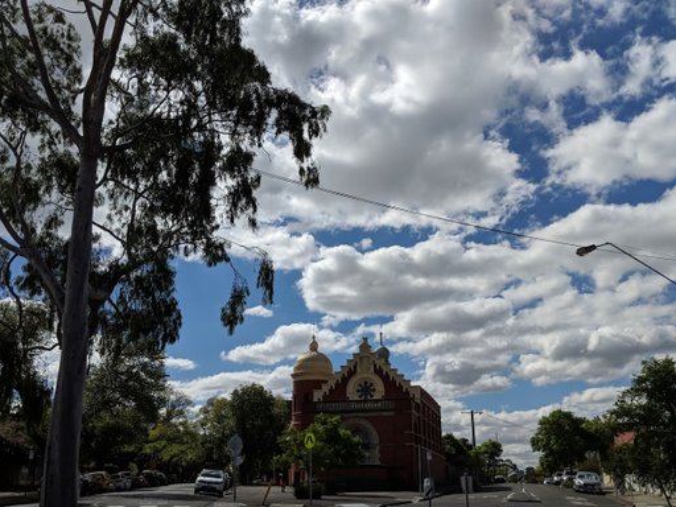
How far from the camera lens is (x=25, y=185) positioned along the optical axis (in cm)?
2397

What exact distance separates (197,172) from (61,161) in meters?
5.94

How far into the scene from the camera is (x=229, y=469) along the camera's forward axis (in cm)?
7161

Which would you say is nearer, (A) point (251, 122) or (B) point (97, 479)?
(A) point (251, 122)

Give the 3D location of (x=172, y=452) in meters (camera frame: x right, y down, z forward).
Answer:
(-15.06, 18.07, 68.06)

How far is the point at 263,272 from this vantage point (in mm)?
22961

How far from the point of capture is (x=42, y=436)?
40478mm

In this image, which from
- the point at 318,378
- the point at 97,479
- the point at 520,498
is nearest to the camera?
the point at 520,498

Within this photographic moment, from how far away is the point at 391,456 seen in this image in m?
57.7

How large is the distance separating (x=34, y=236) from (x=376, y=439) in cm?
3924

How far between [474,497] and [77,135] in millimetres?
35024

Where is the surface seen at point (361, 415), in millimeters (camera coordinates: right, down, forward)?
(1846, 12916, 59541)

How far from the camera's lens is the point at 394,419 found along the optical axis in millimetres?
58812

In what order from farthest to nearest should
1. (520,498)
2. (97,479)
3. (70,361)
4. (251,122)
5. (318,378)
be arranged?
(318,378) > (97,479) > (520,498) > (251,122) > (70,361)

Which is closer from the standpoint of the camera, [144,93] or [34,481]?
[144,93]

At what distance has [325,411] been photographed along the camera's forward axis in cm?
5981

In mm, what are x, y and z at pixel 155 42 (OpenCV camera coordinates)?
(-5071, -5842, 20771)

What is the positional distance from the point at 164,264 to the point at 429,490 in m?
11.7

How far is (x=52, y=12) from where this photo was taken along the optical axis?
74.9 ft

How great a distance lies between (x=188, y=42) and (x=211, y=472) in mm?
31214

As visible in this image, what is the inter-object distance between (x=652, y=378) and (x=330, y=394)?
41.1m

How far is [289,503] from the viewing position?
35.9m

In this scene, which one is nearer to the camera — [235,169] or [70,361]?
[70,361]
